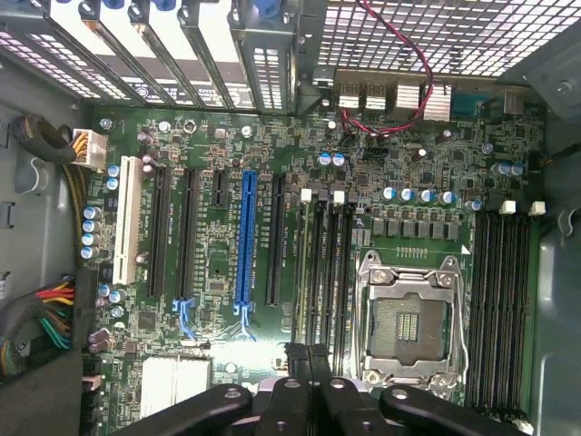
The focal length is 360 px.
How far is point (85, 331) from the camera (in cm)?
23.8
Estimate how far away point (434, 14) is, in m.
0.15
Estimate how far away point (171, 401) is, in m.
0.24
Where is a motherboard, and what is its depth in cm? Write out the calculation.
Position in the image: (252, 235)
Opposite edges: (98, 270), (473, 269)
Size in pixels = √((473 - 98)² + (270 - 269)²) = 375 px
Physical size ≈ 26.2 cm
Distance from the camera = focal length · physical size / size in pixels = 360 · 26.2 / 375 = 25.2 cm
